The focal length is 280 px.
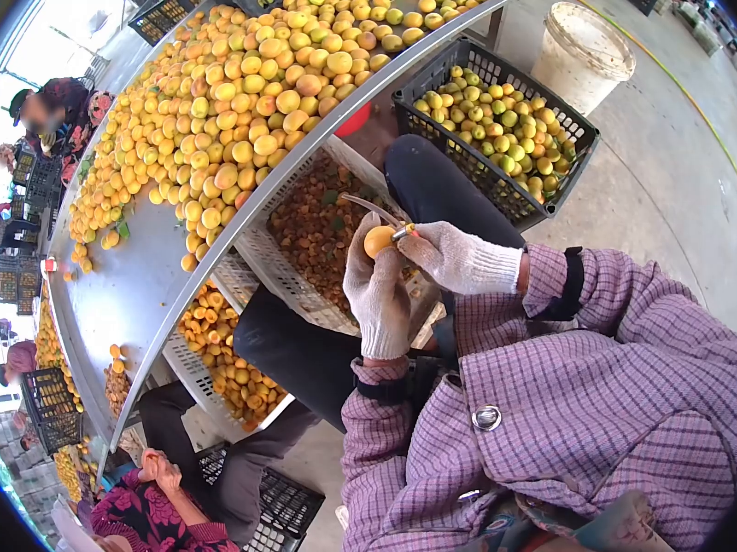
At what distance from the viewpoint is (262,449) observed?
0.558 metres

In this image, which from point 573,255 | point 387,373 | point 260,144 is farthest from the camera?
point 260,144

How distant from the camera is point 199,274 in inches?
17.97

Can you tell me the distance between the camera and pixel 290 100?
1.381 feet

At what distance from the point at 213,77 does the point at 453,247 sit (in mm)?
579

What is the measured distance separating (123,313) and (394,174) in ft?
2.637

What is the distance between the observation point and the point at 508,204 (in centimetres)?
66.5

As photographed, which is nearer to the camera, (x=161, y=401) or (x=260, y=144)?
(x=260, y=144)

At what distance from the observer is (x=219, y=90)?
1.332ft

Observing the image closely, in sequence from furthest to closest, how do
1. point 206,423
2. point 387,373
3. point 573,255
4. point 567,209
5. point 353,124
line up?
point 206,423 > point 353,124 > point 567,209 > point 387,373 > point 573,255

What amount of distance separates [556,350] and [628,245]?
877 mm

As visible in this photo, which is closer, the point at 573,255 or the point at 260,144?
the point at 573,255

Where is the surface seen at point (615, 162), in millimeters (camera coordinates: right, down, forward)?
(872, -388, 646)

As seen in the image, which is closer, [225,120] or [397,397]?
[397,397]

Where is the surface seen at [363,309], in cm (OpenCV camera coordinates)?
(-0.6, 3.9, 32.4)

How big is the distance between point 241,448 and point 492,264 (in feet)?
2.181

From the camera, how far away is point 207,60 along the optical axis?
462mm

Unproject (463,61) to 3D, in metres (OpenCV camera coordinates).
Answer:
(0.283, -0.638, 0.629)

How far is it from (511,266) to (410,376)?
19.9cm

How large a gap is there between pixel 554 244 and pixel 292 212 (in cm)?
82.7

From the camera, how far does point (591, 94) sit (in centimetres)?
50.9

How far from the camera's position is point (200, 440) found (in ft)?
3.083

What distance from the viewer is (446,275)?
28.0 centimetres
